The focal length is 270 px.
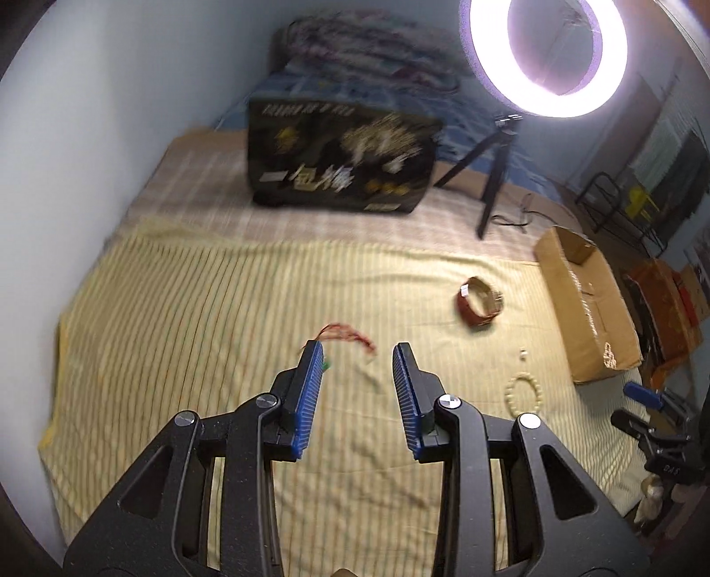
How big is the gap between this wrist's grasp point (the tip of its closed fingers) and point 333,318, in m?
0.140

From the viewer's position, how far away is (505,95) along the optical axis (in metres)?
0.253

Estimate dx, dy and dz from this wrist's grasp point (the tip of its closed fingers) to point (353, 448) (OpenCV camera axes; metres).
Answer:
(-0.001, 0.109, 0.072)

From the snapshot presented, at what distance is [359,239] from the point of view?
33.9 centimetres

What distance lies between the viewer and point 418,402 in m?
0.077

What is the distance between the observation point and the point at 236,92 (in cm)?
58.4

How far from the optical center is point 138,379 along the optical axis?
0.599ft

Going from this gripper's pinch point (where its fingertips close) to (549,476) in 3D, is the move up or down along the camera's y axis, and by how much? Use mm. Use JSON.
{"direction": "down", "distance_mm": 19}

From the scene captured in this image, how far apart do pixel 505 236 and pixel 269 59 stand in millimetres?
989

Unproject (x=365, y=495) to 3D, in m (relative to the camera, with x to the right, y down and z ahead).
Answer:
(0.008, 0.184, 0.179)

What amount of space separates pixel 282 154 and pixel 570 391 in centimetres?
48.8

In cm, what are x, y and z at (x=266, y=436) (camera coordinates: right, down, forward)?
(-2.5, 4.5, 6.6)

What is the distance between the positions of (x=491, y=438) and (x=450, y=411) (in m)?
0.016

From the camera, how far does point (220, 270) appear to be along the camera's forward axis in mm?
268

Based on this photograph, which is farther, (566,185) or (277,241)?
(566,185)

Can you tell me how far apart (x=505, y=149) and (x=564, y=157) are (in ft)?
6.443

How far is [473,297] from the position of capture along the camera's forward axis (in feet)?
1.057

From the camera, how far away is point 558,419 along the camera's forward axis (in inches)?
9.55

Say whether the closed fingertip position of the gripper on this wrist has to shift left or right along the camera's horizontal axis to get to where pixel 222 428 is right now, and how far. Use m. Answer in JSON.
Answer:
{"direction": "left", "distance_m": 0.040}

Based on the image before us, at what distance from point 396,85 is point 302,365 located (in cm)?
111.5

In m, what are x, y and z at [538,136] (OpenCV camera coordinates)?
(1.291, -1.007, 1.416)

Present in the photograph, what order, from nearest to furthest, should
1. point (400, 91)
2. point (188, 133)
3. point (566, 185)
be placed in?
1. point (188, 133)
2. point (400, 91)
3. point (566, 185)

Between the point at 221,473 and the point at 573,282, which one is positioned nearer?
the point at 221,473

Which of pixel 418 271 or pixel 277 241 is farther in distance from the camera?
pixel 418 271

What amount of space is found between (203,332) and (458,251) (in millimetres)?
334

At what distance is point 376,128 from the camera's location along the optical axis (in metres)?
0.283

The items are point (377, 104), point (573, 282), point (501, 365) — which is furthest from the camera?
point (377, 104)
